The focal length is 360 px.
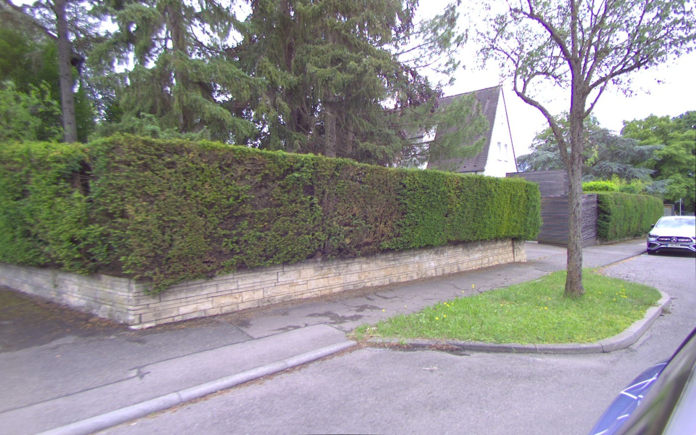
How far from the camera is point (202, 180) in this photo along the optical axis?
4604mm

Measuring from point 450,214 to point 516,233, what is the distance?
3.83 m

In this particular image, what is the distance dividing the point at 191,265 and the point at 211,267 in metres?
0.24

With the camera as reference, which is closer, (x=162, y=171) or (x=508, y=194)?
(x=162, y=171)

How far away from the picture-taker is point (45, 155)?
4450 millimetres

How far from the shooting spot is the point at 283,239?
18.2 ft

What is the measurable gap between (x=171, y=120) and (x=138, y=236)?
9.36 feet

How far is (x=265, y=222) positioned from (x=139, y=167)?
1.79m

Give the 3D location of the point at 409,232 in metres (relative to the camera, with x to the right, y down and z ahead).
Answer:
(1.37, 0.39, 7.41)

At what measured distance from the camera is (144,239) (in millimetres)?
4255

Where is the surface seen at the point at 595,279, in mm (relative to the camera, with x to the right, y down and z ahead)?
(5310, 1346, 7573)

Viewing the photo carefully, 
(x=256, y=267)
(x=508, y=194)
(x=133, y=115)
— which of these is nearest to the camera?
(x=256, y=267)

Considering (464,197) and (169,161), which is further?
(464,197)

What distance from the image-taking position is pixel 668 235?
570 inches

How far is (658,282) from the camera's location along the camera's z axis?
26.3ft

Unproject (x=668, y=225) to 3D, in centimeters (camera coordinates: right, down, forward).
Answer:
(1364, 50, 1510)

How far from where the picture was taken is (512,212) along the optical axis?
10348mm

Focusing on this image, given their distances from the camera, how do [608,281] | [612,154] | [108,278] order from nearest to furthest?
[108,278] → [608,281] → [612,154]

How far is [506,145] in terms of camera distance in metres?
29.1

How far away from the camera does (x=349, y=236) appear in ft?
20.9

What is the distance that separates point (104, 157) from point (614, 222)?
2068cm

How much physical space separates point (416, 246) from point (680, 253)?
1419 cm

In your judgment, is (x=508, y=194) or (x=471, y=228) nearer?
(x=471, y=228)
